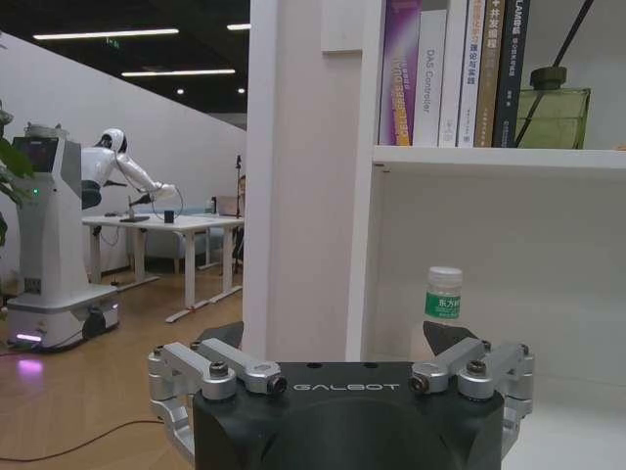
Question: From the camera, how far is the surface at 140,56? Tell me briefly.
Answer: Maybe 20.4 feet.

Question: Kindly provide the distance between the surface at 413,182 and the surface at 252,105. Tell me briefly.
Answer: 1.1 feet

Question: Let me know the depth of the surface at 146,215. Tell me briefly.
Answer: Depth: 11.8 feet.

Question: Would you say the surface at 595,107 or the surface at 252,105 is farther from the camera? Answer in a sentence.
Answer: The surface at 252,105 is further.

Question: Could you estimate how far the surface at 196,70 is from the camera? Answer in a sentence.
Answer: That's 20.5 feet.

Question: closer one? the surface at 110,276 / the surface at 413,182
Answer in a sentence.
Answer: The surface at 413,182 is the nearer one.

